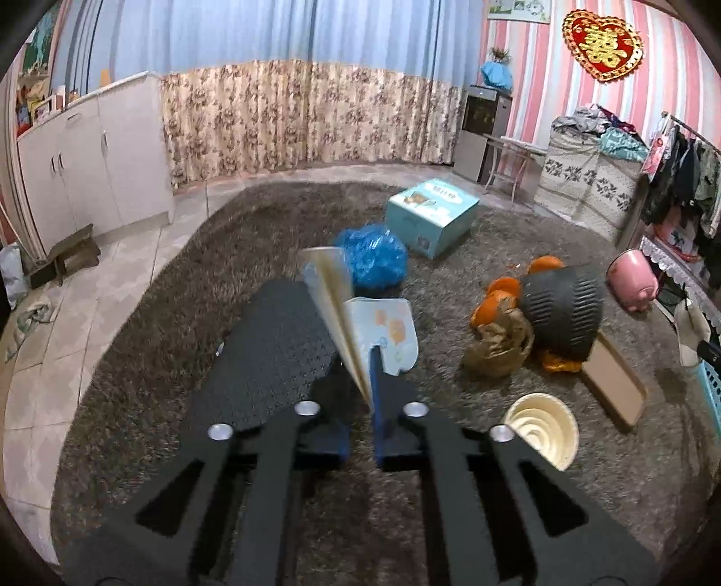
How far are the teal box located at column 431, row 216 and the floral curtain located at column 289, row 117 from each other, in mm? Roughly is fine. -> Around 2091mm.
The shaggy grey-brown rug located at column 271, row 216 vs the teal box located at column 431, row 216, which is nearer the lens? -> The teal box.
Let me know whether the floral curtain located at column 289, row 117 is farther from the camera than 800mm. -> Yes.
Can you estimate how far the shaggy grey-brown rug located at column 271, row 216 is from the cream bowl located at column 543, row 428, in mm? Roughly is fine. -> Around 345mm.
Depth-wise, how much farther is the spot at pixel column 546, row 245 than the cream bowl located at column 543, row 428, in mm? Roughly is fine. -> Around 200mm.
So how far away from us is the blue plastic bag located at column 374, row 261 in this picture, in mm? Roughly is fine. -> Around 214mm.
